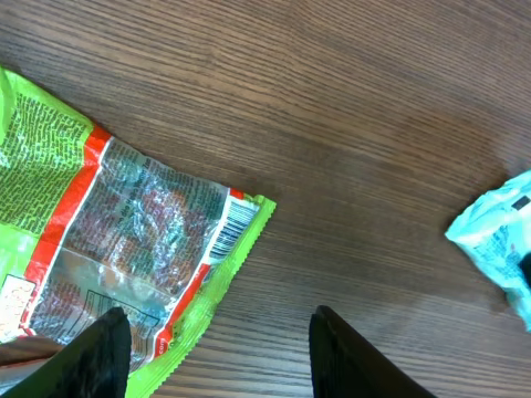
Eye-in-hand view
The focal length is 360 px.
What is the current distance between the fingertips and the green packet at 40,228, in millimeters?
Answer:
107 millimeters
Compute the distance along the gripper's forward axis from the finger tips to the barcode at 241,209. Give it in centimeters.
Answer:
9.7 centimeters
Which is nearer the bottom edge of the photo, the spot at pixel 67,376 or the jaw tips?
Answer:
the spot at pixel 67,376
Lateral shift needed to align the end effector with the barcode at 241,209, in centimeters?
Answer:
right by 1.1 centimeters
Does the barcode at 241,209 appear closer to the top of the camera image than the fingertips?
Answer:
yes
